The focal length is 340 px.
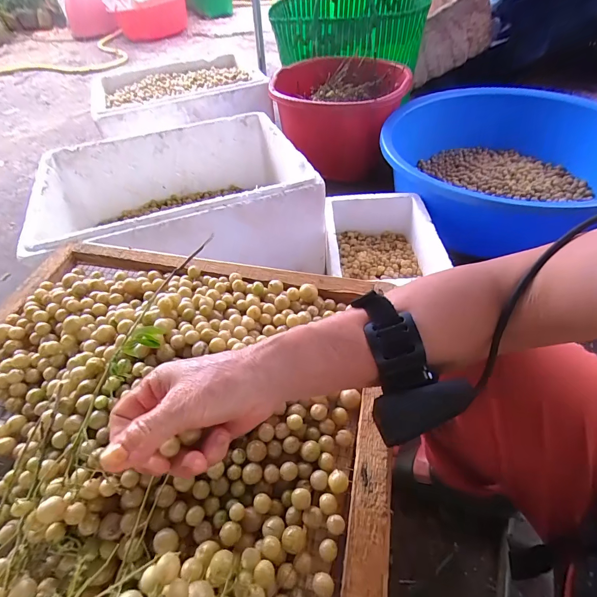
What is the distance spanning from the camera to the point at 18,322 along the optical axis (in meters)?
0.410

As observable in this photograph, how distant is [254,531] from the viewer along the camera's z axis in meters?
0.272

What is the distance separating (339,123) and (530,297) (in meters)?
1.100

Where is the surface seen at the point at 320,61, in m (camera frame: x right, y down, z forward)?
(0.086, -0.903, 1.291)

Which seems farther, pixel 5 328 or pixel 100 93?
pixel 100 93

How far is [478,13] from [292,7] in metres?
1.234

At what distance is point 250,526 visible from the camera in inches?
10.76

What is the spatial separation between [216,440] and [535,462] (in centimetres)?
29.8

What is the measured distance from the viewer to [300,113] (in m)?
1.145

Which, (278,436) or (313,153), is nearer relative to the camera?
(278,436)

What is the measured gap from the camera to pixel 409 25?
1.466 m

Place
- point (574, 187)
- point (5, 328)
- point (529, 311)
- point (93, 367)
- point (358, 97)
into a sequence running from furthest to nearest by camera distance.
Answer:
point (358, 97), point (574, 187), point (5, 328), point (93, 367), point (529, 311)

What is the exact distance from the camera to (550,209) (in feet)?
2.373

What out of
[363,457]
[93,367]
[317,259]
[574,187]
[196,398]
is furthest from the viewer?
[574,187]

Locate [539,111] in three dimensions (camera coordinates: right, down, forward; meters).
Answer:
(0.865, -0.669, 1.208)

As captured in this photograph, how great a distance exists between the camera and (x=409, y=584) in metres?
0.515

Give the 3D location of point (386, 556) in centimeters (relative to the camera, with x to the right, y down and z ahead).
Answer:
(6.2, 18.2, 23.7)

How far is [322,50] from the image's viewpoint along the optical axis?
1.387 m

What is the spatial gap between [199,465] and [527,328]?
0.804ft

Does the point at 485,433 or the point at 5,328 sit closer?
the point at 485,433

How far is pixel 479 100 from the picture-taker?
1.193 meters

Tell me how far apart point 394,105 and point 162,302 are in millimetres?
1115

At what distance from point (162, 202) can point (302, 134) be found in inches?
22.78
